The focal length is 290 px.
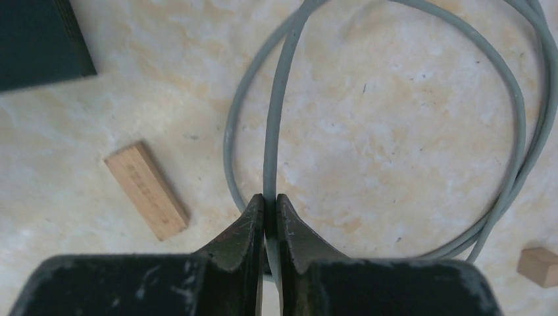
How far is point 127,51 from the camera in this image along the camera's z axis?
0.19 m

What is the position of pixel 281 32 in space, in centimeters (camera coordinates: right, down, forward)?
(0.2, -9.5, 21.1)

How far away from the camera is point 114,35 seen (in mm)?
190

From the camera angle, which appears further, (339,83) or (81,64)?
(339,83)

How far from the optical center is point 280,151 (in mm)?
236

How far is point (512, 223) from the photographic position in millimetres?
315

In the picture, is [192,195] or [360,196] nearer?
[192,195]

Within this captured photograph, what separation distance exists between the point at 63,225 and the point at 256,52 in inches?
7.79

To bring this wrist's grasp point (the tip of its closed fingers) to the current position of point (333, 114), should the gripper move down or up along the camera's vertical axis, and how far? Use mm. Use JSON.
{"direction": "up", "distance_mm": 58}

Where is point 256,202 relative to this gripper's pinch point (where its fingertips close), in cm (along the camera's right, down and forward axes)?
(-0.6, -0.2, -2.3)

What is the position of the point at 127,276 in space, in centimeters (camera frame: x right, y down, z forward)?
(-1.7, 1.3, 3.2)

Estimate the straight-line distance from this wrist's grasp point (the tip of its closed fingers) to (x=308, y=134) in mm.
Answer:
101

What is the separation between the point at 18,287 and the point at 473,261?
43.4 centimetres

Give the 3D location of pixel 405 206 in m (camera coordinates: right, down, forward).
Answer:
(0.123, 0.045, 0.278)

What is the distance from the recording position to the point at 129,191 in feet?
0.68

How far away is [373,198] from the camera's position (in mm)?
268

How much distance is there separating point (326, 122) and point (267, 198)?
12.3cm

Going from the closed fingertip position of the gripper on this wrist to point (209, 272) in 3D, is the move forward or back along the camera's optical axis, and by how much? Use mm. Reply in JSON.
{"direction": "back", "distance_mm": 116}

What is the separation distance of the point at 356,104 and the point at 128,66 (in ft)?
0.58

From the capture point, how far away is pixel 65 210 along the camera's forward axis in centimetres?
21.3

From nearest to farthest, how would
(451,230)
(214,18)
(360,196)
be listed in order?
1. (214,18)
2. (360,196)
3. (451,230)

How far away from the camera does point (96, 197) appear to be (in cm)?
21.5

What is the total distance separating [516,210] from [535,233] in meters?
0.05

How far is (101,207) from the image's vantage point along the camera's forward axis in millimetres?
218

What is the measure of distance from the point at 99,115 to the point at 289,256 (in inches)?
7.53

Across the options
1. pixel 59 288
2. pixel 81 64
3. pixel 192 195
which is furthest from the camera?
pixel 192 195

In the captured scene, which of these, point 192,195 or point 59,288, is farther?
point 192,195
